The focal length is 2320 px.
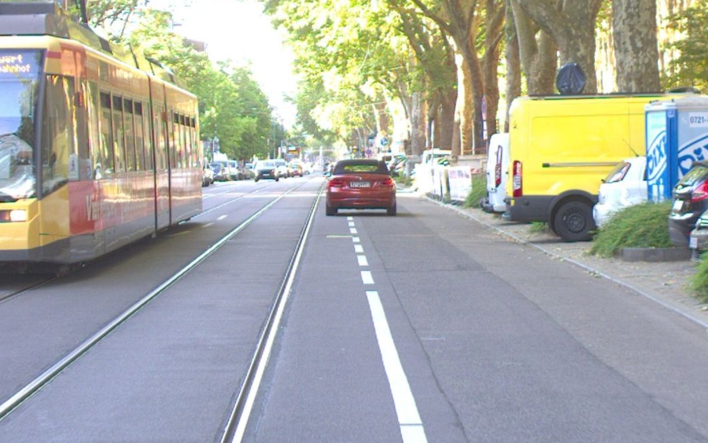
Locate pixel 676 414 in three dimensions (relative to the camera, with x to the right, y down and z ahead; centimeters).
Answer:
(194, 115, 1397)

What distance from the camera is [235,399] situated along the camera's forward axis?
14409 millimetres

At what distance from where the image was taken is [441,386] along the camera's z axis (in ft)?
50.0

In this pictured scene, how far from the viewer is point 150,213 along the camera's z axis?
34.7 metres

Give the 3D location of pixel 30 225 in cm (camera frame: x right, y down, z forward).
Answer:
(-378, 5, 2715)

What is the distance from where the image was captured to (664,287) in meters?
26.4

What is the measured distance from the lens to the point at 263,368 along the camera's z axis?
16.6 m

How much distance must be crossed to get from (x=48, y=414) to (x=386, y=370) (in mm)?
3198

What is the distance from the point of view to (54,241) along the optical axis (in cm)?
2729

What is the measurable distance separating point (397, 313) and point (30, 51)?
7.77 meters

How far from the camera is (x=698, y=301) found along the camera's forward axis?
2413cm

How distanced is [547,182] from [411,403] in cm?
2600

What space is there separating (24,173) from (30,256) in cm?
104

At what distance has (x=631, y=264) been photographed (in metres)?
30.9

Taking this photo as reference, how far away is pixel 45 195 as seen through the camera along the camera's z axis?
27.4 meters

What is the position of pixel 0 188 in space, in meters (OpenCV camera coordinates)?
(-4.17, -0.39, 27.42)
